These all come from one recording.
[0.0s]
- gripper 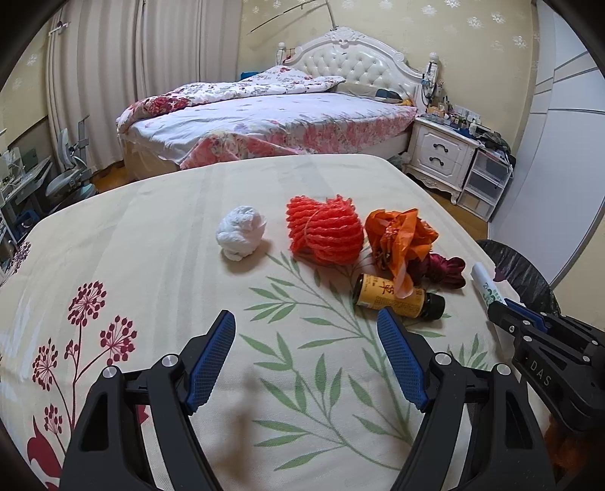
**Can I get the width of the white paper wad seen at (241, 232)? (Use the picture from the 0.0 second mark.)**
0.044 m.

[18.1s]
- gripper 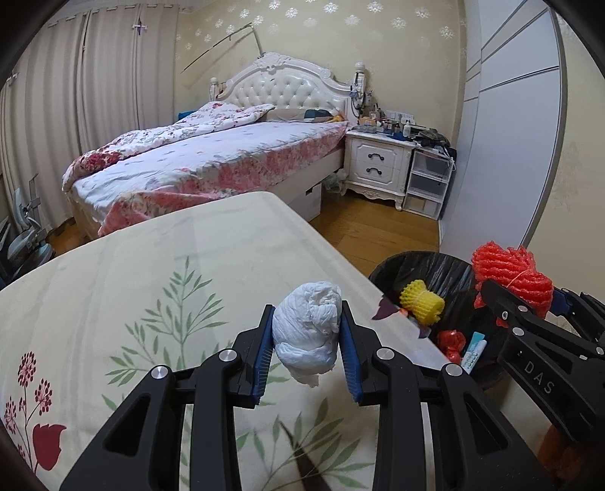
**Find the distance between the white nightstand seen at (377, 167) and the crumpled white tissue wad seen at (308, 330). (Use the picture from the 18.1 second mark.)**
1.792 m.

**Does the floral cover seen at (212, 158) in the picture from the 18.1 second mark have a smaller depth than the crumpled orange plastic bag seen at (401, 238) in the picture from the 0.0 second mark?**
No.

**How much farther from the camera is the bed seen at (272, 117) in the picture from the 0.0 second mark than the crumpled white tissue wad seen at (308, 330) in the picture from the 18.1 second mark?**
0.562 m.

